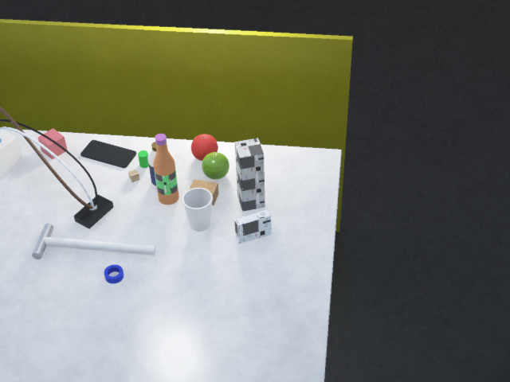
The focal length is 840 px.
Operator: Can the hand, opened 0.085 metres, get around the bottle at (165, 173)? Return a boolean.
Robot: true
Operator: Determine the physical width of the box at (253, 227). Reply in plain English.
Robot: 0.10 metres wide.
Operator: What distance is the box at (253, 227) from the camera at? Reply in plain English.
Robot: Its depth is about 2.27 metres.
